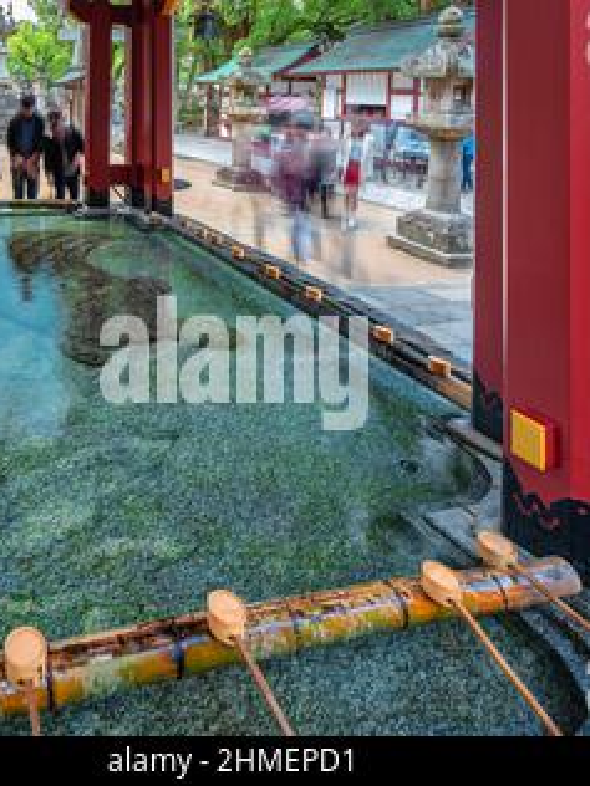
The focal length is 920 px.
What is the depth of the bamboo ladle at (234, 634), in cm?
197.1
